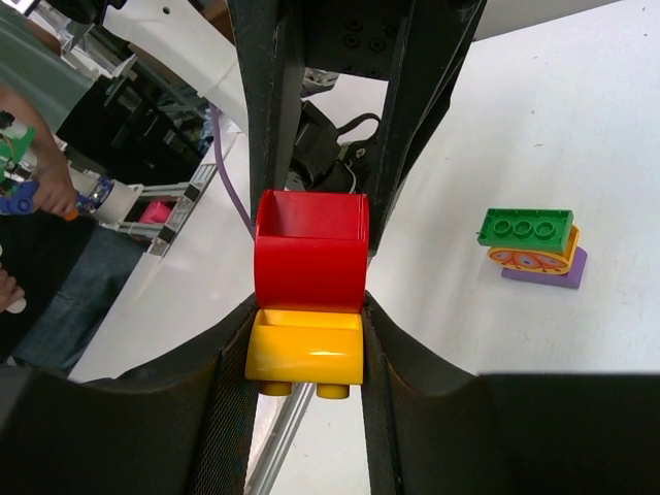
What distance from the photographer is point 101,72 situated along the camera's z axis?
261.6 centimetres

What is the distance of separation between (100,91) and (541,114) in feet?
7.214

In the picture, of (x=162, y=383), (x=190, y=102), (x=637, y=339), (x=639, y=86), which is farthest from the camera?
(x=190, y=102)

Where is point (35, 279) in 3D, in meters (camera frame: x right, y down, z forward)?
(-0.645, 0.058, 0.874)

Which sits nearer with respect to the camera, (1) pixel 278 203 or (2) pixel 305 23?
(1) pixel 278 203

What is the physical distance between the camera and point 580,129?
40.4cm

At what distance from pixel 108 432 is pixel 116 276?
1.080 meters

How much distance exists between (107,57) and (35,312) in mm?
2720

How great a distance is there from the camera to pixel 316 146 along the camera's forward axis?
46.2 cm

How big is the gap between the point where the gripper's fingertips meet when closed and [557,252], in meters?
0.225

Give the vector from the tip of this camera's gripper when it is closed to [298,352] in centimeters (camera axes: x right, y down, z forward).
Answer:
(-0.2, 0.9, -4.3)

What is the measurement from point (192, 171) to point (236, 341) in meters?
2.560

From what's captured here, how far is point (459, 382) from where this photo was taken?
6.9cm

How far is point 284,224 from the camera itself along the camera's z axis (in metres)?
0.123

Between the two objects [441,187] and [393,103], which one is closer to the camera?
[393,103]

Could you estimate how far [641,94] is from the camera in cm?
38.2

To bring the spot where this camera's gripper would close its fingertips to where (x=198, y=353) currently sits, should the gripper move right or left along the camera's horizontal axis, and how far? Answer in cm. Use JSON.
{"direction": "left", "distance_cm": 2.3}

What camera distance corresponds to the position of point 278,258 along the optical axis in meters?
0.112

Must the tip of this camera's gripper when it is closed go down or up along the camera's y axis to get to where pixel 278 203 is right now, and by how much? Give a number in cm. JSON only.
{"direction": "up", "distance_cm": 3.2}

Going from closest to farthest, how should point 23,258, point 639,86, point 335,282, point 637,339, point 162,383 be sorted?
point 162,383, point 335,282, point 637,339, point 639,86, point 23,258

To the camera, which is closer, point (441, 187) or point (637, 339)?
point (637, 339)

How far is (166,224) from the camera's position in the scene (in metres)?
0.886

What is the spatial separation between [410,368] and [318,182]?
0.445 m

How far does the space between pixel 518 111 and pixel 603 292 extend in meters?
0.244

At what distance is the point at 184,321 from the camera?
0.674m

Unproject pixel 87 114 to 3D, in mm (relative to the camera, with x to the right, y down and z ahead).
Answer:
(-1193, -679, 1960)

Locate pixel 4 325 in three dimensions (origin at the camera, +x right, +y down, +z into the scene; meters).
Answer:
(-0.686, 0.151, 0.842)
